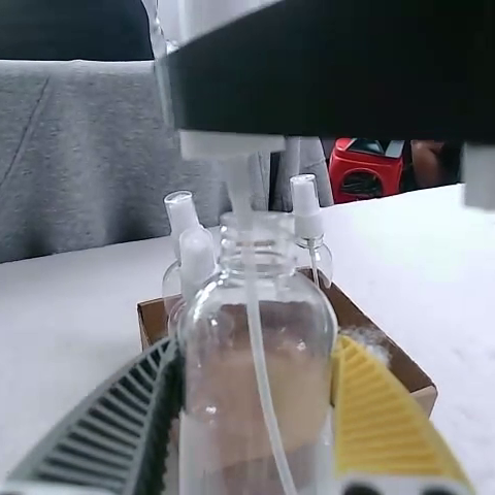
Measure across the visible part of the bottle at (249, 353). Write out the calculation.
True span ≈ 3.7 cm
Edge pixels: (183, 353), (330, 353)
Apparent span = 330 - 183 = 147 px
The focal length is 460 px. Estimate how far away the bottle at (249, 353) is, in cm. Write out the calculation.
Distance = focal length * true span / apparent span = 460 * 3.7 / 147 = 11.6 cm
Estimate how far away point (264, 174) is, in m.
0.59
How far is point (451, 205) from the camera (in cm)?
61.4
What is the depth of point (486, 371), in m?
0.36
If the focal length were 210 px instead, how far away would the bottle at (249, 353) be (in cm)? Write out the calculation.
Distance = focal length * true span / apparent span = 210 * 3.7 / 147 = 5.3 cm
